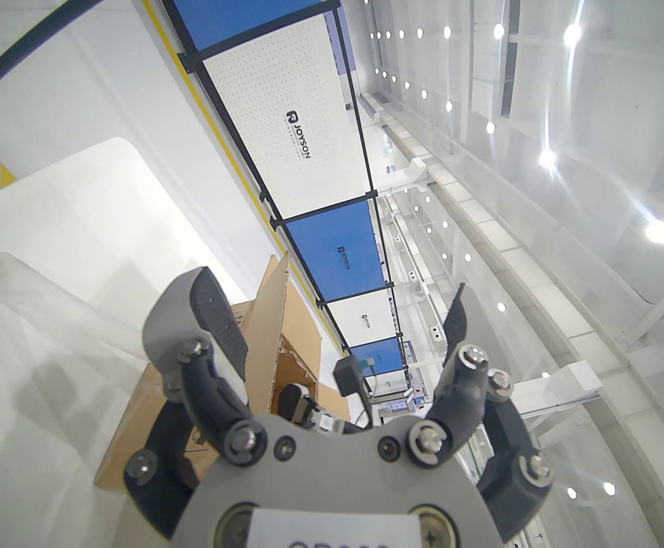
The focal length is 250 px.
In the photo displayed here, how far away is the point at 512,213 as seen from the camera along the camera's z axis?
25.909 ft

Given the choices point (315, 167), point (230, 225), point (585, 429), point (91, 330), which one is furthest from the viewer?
point (585, 429)

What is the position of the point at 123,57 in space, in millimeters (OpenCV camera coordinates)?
(-1091, -1091, 1129)

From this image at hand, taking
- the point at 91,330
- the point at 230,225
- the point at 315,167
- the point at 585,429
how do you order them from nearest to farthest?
the point at 91,330, the point at 230,225, the point at 315,167, the point at 585,429

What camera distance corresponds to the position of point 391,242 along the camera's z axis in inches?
408.29

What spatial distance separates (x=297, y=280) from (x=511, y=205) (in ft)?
26.65

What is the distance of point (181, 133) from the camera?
1510mm

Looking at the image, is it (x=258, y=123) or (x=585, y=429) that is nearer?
(x=258, y=123)

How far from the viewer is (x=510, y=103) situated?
7.18 metres

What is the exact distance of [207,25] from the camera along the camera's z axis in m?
1.54

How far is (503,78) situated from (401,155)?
4.83 m

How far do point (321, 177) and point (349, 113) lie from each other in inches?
23.26

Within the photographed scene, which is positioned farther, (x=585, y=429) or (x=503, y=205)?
(x=503, y=205)

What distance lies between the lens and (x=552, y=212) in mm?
6698

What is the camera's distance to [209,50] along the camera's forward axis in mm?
1644

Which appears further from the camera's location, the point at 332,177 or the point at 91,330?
the point at 332,177

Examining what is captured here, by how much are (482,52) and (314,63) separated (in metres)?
8.81

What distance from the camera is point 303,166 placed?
7.586 feet

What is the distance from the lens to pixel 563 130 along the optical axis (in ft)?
18.87

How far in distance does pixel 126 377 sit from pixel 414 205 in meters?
11.97

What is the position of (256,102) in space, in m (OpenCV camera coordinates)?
(-0.655, -1.364, 1.914)

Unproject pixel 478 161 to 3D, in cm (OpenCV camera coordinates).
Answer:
(499.4, -404.2, 871.9)

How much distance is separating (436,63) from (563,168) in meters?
6.29
